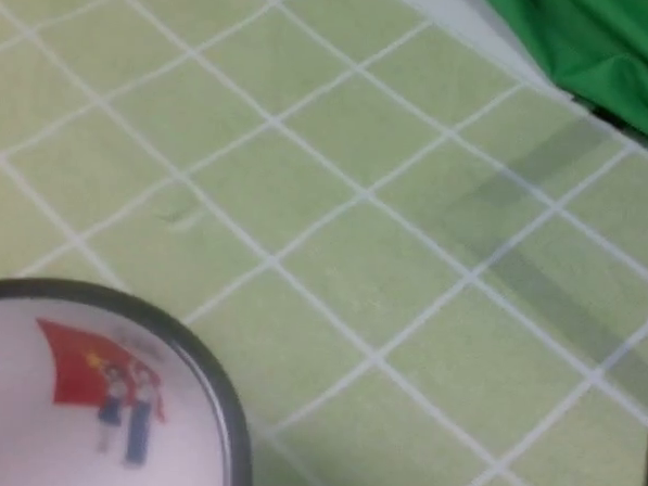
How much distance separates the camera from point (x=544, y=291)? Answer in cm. 27.3 centimetres
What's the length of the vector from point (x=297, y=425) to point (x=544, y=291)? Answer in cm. 7.9 centimetres
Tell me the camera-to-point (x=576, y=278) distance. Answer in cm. 27.5 centimetres
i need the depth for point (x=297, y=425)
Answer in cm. 25.0 centimetres
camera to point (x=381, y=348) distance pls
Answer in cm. 26.3 centimetres
